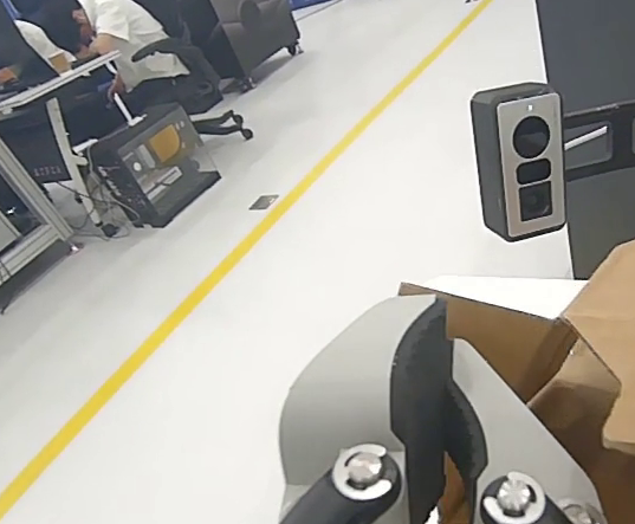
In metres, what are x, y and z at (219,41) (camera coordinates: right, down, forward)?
(-0.642, -1.476, 4.270)

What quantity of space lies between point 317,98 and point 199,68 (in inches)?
27.35

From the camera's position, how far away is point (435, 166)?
8.064ft

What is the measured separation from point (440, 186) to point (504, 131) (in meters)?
2.13

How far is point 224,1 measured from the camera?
4.25 metres

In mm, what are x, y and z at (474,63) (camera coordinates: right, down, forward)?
(886, -1128, 3268)

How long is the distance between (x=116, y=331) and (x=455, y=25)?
2983 mm

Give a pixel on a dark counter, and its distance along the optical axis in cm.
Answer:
[623,14], 93.0 cm

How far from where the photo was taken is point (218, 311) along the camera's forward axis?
219.8 cm

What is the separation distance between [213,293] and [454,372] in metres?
2.23

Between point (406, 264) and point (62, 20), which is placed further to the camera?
point (62, 20)

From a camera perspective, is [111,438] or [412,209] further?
[412,209]

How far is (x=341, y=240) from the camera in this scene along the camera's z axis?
2260 millimetres

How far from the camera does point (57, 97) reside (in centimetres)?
305.2

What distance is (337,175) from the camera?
2.74 metres

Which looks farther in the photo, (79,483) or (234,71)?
(234,71)

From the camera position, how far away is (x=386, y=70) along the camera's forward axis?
3.72 m

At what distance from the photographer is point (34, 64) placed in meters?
2.96
